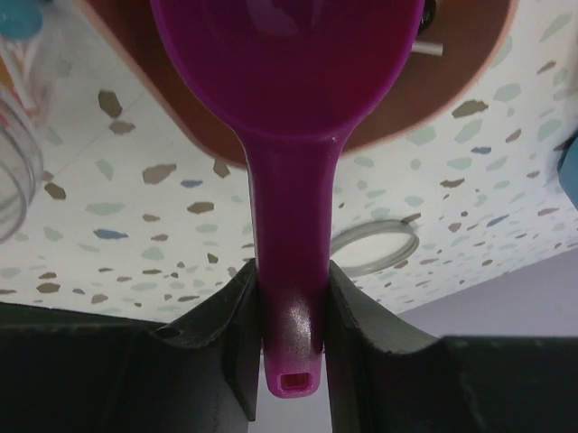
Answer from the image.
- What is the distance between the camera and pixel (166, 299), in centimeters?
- In camera coordinates, pixel (166, 299) has a depth of 32.4cm.
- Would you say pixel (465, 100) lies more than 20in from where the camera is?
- Nope.
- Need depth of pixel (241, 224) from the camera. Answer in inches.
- In this image, the depth of pixel (241, 224) is roughly 9.5in.
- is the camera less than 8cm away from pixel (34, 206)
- Nope.
